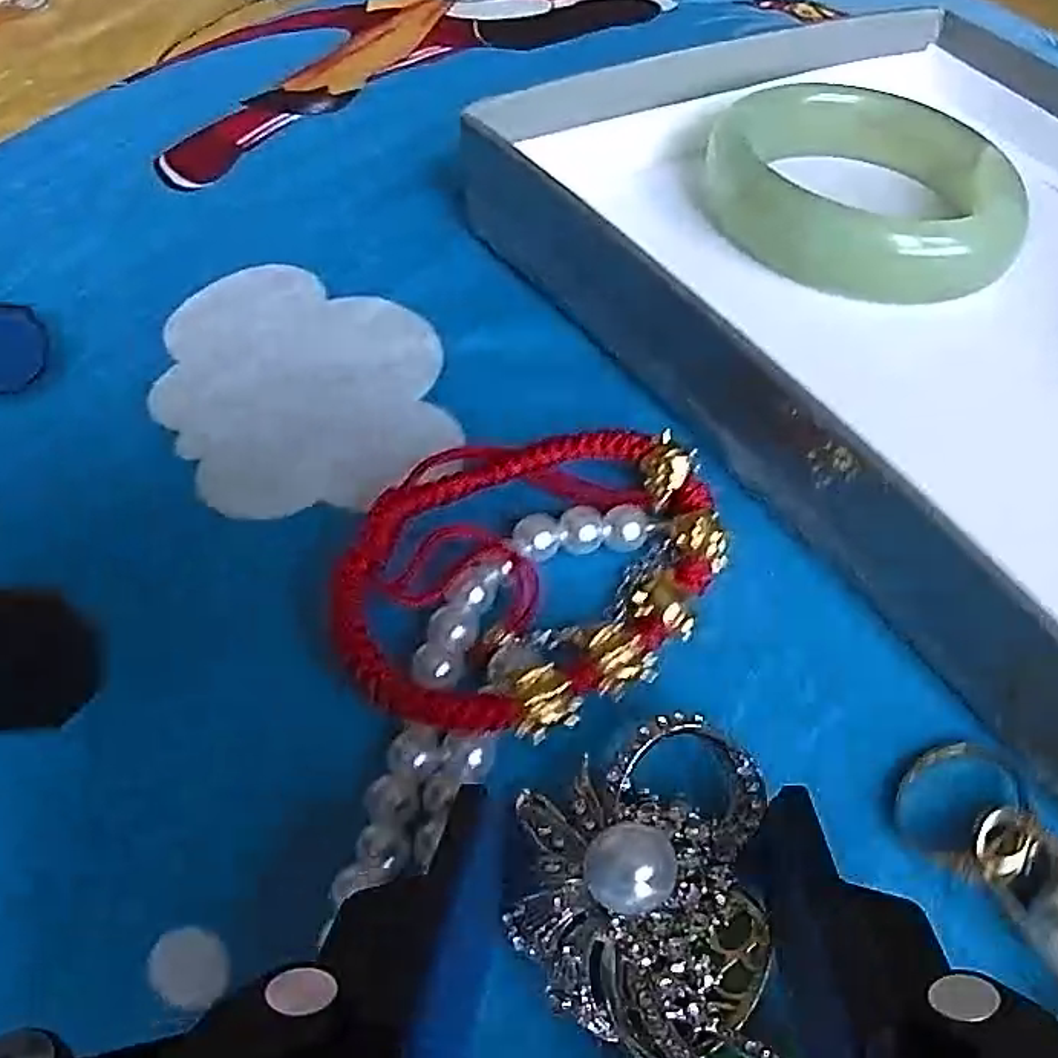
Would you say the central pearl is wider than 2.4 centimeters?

No.

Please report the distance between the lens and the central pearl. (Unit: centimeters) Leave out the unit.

11.3

